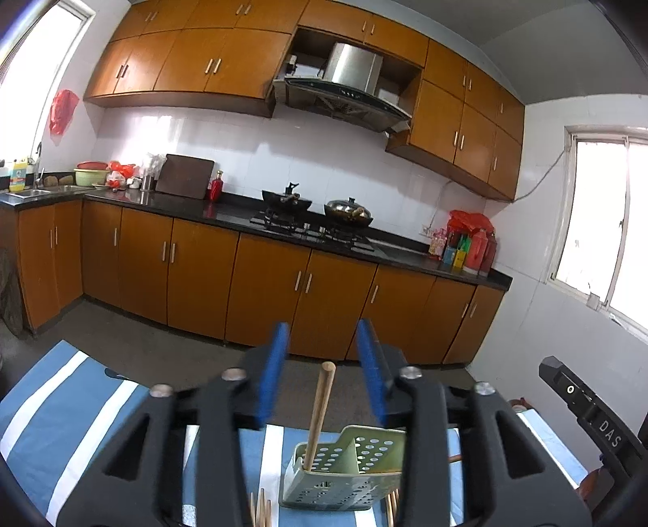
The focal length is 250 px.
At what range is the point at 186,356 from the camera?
1178 mm

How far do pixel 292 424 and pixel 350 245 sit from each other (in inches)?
39.37

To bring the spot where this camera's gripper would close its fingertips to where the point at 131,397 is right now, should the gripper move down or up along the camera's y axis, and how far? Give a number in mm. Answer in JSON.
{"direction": "down", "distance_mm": 183}

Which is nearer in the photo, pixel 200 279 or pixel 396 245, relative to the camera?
pixel 200 279

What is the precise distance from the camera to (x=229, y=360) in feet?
4.24

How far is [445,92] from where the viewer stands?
1294 millimetres

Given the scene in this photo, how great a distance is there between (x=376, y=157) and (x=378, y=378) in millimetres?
1895

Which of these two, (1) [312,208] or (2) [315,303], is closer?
(2) [315,303]

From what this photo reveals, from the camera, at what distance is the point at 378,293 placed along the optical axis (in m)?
1.40

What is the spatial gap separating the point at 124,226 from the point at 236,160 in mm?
903

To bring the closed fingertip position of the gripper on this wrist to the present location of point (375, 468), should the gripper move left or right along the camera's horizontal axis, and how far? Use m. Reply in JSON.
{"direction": "right", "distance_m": 0.068}

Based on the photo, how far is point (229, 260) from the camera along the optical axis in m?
1.23

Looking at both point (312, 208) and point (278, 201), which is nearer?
point (278, 201)

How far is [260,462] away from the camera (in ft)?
0.87

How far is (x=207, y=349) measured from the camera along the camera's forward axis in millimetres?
1305

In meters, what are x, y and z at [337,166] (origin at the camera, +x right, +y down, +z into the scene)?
(0.103, -0.701, 1.719)

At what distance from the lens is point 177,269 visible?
119.7cm

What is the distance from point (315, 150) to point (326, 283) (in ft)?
3.20

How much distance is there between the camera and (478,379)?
5.278ft

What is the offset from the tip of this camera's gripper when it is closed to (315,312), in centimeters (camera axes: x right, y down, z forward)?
(-4.5, 24.1, 125.3)

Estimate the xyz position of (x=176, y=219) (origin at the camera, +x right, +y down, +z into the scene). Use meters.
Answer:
(-0.761, -0.224, 1.125)

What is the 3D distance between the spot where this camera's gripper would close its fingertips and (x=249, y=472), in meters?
0.29

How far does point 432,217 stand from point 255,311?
155.4 centimetres

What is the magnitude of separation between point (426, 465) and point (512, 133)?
7.833 ft

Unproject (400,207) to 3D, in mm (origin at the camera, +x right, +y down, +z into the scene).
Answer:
(608, -434, 1867)
